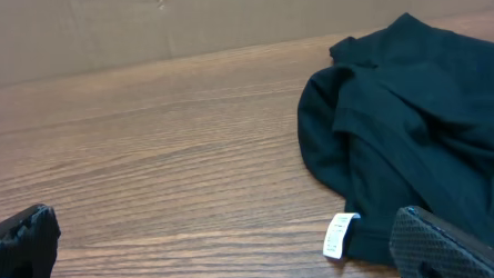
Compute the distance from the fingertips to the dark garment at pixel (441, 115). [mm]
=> 294 millimetres
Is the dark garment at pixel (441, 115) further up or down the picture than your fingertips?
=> up
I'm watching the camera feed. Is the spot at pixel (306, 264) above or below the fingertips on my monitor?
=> below
